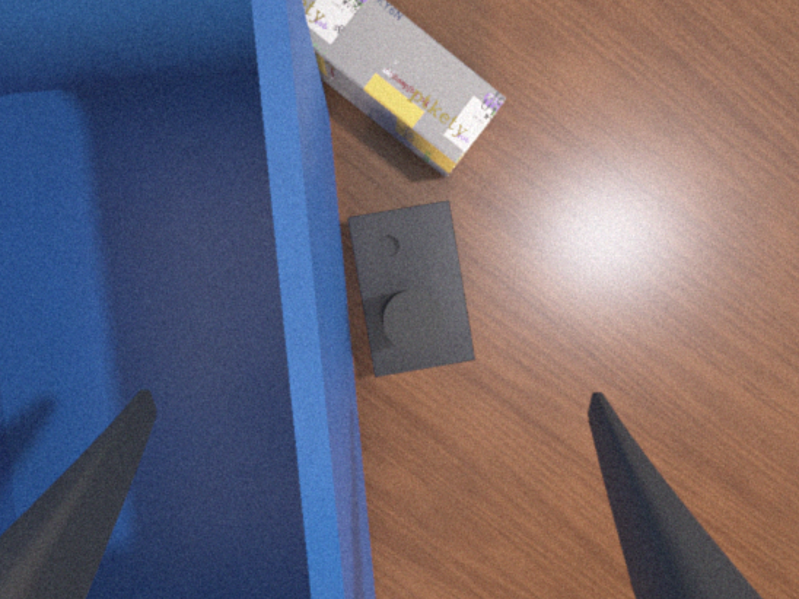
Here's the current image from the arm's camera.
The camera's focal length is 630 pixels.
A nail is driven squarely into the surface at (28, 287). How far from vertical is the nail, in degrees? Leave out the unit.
0
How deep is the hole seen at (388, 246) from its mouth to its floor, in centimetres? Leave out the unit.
0.4
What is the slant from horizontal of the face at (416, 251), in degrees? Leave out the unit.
0
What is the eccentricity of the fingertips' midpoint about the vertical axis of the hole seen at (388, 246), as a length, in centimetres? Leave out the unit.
4.6
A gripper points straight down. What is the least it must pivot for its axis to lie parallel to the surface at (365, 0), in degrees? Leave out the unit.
90
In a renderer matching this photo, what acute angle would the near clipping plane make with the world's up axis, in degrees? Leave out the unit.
87
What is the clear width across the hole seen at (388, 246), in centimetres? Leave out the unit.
1.0
